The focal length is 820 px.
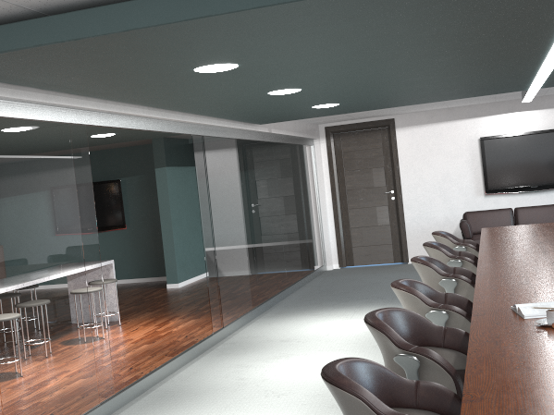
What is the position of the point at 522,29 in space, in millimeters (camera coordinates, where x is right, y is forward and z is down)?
(1272, 4361, -930)

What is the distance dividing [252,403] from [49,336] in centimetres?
137

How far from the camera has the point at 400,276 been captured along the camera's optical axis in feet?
35.4

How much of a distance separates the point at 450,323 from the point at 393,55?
1.58m

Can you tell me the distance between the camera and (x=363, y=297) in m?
9.29

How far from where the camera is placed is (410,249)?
12190 mm

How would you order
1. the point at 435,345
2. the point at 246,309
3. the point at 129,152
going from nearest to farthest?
1. the point at 435,345
2. the point at 246,309
3. the point at 129,152

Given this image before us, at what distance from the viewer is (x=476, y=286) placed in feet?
14.6

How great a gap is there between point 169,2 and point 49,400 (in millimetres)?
2481

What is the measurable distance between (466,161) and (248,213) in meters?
4.47

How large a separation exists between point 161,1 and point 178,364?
379 cm

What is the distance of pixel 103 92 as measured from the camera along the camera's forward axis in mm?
4979

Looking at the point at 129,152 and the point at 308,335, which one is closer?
the point at 308,335

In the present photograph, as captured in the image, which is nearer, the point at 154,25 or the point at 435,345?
the point at 154,25

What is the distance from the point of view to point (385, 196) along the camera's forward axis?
1229 cm

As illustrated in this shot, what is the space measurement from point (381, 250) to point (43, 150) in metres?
8.21

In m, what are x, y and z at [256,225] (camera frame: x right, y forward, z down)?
(-0.22, 8.97, 0.19)

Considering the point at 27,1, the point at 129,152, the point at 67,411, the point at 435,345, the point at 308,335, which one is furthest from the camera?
the point at 129,152

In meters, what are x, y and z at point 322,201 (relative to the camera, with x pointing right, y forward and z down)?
(0.67, 12.34, -0.08)

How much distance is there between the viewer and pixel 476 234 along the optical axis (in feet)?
36.6

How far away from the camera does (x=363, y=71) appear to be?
538 cm

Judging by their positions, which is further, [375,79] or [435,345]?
[375,79]

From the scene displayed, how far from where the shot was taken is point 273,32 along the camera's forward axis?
12.0 ft
